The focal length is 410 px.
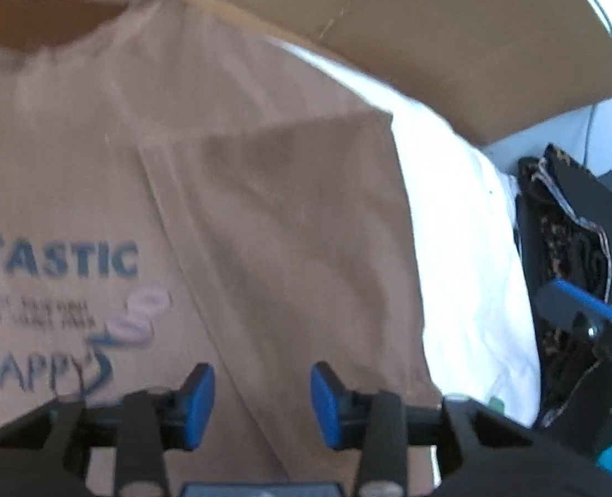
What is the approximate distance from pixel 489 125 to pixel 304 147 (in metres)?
0.25

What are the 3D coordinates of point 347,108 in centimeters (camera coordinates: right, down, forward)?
(3.3, -10.5, 29.2)

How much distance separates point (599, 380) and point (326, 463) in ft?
0.89

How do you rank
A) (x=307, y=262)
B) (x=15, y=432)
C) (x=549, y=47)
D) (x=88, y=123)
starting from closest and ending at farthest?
(x=15, y=432) < (x=88, y=123) < (x=307, y=262) < (x=549, y=47)

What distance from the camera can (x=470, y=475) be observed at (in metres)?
0.06

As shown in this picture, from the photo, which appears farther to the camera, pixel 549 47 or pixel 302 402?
pixel 549 47

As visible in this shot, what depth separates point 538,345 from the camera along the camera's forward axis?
13.69 inches

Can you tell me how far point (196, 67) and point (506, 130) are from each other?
0.33m

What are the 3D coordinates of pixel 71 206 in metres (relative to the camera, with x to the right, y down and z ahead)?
(-0.106, -0.021, 0.162)

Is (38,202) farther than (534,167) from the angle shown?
No

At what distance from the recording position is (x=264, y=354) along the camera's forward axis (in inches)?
7.74

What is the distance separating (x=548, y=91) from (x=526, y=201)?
0.13m

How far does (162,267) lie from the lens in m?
0.18

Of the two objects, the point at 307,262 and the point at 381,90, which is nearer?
the point at 307,262

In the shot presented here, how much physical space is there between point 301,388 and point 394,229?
136 millimetres

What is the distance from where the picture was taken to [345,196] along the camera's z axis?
0.27 metres

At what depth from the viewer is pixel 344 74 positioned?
0.31 metres

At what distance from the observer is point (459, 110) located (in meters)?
0.39

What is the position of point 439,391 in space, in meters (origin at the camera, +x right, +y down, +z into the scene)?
(0.097, 0.100, 0.266)

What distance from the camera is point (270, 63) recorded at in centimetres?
26.8

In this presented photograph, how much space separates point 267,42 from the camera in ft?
0.89

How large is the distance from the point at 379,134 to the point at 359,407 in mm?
244

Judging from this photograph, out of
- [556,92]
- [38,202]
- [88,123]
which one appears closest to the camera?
[38,202]
